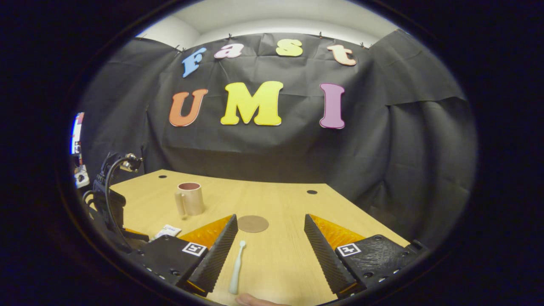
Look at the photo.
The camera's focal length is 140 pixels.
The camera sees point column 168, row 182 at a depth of 56.4 centimeters.
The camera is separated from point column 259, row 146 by 73.7 centimeters.
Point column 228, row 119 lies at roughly 75.6 centimeters from the camera.
